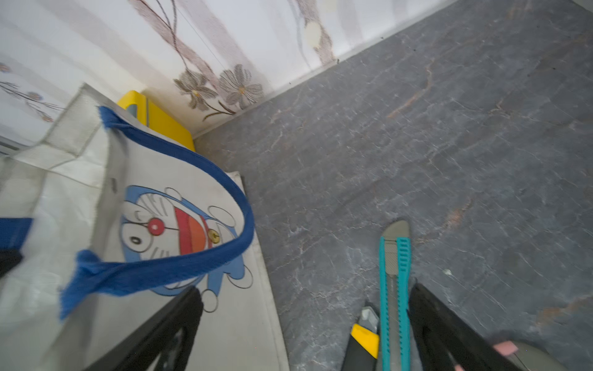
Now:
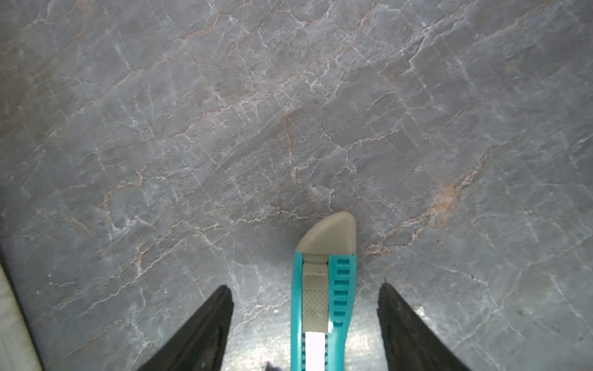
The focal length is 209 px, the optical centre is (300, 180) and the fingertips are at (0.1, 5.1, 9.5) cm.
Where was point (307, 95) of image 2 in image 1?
[382, 174]
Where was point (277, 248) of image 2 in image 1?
[370, 240]
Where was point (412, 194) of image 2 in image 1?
[437, 214]
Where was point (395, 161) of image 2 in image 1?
[426, 200]
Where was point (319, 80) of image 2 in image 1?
[388, 168]
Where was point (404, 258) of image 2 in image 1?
[436, 245]
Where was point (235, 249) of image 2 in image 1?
[349, 241]
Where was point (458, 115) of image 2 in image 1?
[455, 180]
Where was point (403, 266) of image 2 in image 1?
[436, 248]
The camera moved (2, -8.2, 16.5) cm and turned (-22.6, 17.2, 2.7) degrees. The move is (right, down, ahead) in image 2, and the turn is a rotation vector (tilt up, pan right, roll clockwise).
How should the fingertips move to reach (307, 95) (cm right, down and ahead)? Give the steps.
In image 1: (382, 174)
Lens distortion: small
With the camera's turn undone = (382, 174) rotated by (22.6, -17.2, -2.7) degrees = (317, 86)
Disparity in x = 317 − 307 = 10 px
Pixels from centre = 317 − 300 = 17 px
Depth = (focal length × move right − pixels from centre × move ahead) ÷ disparity = (209 × 2 − 17 × 16.5) ÷ 10 = (418 − 280.5) ÷ 10 = 137.5 ÷ 10 = 13.8 cm
Right of the camera ≈ 0.4 cm
Down from the camera ≈ -5.3 cm
Offset = (right, down, depth) − fingertips = (0.4, -5.3, 13.8) − (0.1, 5.1, 9.5) = (0.3, -10.4, 4.3) cm
Between the fingers? no
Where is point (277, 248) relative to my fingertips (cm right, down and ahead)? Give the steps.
In image 1: (370, 240)
Lens distortion: small
With the camera's turn undone = (370, 240) rotated by (22.6, -17.2, -2.7) degrees = (304, 153)
Disparity in y = 153 − 248 = -95 px
Pixels from centre = 153 − 180 = -27 px
Depth = (focal length × move down − pixels from centre × move ahead) ÷ disparity = (209 × (-8.2) − (-27) × 16.5) ÷ (-95) = (-1713.8 − (-445.5)) ÷ (-95) = -1268.3 ÷ (-95) = 13.4 cm
Right of the camera ≈ -1.5 cm
Down from the camera ≈ 4.0 cm
Offset = (right, down, depth) − fingertips = (-1.5, 4.0, 13.4) − (0.1, 5.1, 9.5) = (-1.6, -1.1, 3.9) cm
Between the fingers? no
